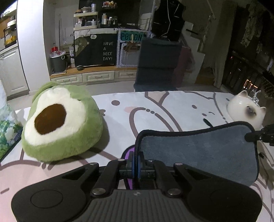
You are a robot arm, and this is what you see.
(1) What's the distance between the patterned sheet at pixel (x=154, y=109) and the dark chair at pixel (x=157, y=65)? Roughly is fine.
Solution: 31 inches.
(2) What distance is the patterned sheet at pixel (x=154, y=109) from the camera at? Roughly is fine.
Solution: 14 inches.
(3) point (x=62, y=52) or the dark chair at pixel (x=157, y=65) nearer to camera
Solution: The dark chair at pixel (x=157, y=65).
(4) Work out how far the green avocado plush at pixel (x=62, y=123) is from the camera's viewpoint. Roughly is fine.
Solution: 7 inches.
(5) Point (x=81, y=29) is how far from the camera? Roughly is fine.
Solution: 48 inches.
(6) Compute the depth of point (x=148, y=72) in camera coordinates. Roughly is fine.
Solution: 39 inches.
